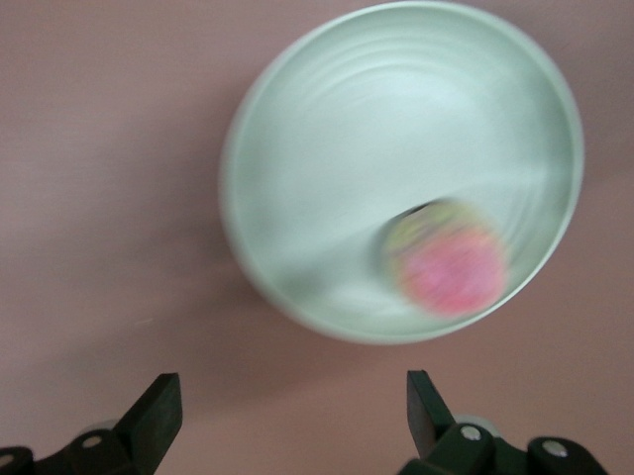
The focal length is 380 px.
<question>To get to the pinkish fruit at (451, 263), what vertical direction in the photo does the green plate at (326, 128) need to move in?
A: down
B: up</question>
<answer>A</answer>
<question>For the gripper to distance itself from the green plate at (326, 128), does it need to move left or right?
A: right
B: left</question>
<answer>B</answer>
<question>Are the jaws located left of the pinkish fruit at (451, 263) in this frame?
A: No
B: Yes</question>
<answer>B</answer>
